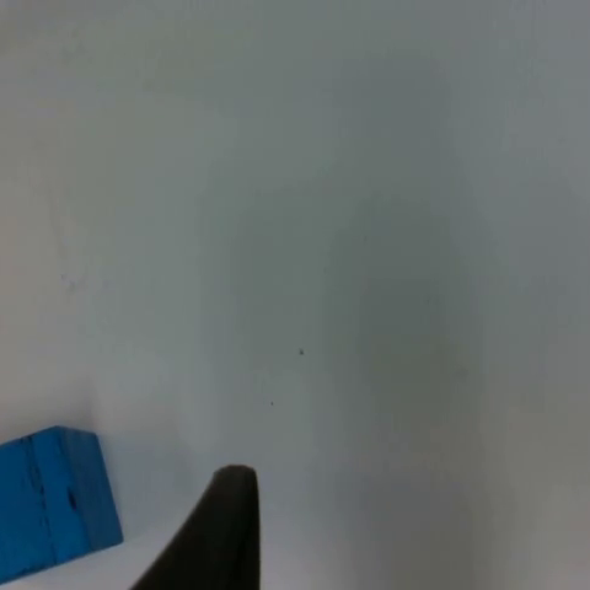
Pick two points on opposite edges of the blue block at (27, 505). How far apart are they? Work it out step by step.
Actual span: about 4.9 cm
Edges: (6, 442), (48, 567)
Apparent span = sqrt((48 - 6)^2 + (567 - 442)^2) = 132 px
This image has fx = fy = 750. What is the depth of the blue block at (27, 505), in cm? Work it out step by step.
Distance = focal length * actual span / apparent span = 750 * 4.9 / 132 = 27.8 cm
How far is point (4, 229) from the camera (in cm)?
36.2
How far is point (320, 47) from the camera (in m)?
0.379
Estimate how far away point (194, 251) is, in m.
0.355
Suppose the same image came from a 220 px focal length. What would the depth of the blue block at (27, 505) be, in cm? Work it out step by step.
Distance = focal length * actual span / apparent span = 220 * 4.9 / 132 = 8.2 cm
